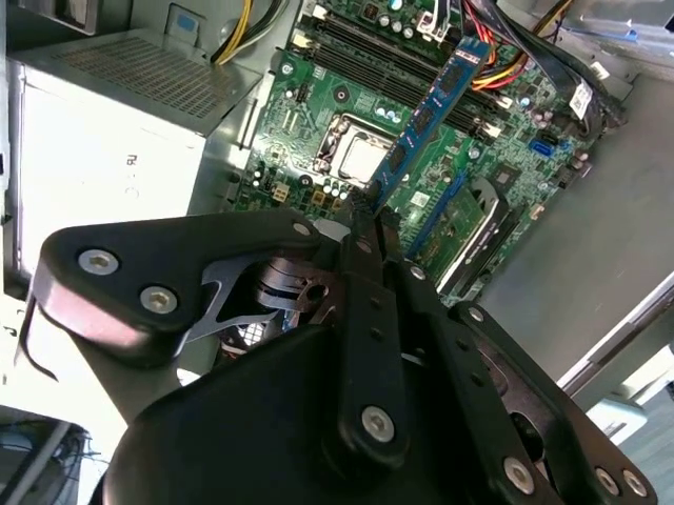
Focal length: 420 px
Prompt: Estimate the distance from the camera to the point at (207, 312).
A: 0.183 meters
B: 0.099 meters
C: 0.053 meters
D: 0.340 meters
Response: B

Prompt: Is distance camera to the point at (134, 403) smaller than 0.1 meters?
A: No
B: Yes
Response: B

Prompt: how about the point at (194, 184), is it farther than 0.081 meters from the camera
A: No
B: Yes
Response: B

Prompt: is the point at (598, 148) further away than 0.14 meters from cam
A: Yes
B: No
Response: A

Prompt: Of the two, the point at (56, 197) and the point at (281, 382), which one is farther back?
A: the point at (281, 382)
B: the point at (56, 197)
Response: B

